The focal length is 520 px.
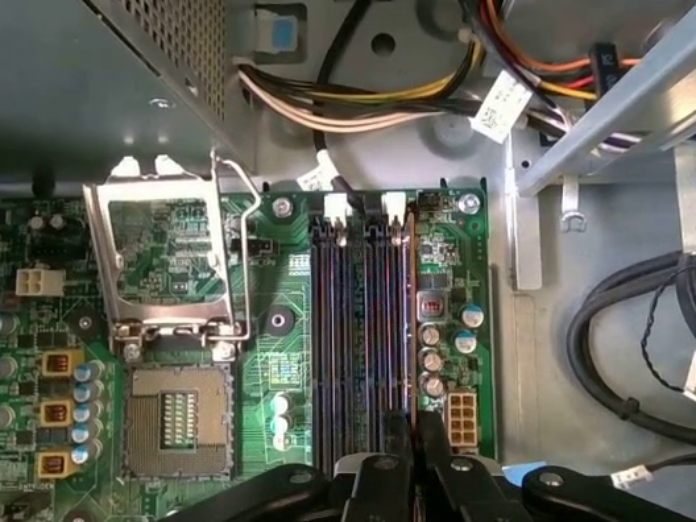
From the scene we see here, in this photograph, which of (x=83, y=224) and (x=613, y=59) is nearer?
(x=613, y=59)

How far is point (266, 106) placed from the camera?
0.200 m

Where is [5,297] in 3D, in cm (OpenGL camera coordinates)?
(-13.1, -1.4, -20.6)

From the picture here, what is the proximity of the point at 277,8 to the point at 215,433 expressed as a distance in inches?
6.91

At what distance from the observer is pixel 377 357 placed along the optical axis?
0.191 meters

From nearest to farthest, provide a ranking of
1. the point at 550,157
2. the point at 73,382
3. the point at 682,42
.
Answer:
the point at 682,42 < the point at 550,157 < the point at 73,382

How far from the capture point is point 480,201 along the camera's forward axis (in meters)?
0.200

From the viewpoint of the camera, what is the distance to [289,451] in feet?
0.646

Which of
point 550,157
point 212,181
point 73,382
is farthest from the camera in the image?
point 73,382

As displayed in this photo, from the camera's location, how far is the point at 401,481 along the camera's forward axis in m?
0.107

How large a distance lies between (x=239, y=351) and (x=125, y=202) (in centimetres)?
6.9

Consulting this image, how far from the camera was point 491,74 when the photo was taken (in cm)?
20.8

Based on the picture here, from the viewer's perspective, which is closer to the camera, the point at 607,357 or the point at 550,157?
the point at 550,157

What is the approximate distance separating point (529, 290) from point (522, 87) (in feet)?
0.264

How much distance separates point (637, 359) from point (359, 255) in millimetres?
121

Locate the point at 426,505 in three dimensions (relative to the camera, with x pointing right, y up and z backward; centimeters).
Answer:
(1.8, -5.7, -12.0)

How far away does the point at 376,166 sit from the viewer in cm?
21.4

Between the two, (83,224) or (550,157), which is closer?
(550,157)

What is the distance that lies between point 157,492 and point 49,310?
3.22 inches

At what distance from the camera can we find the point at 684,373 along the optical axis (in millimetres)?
200

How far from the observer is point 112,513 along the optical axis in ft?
0.652

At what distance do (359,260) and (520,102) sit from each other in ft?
0.260

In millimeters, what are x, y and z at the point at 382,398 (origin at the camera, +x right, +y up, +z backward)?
(13, -50, -190)
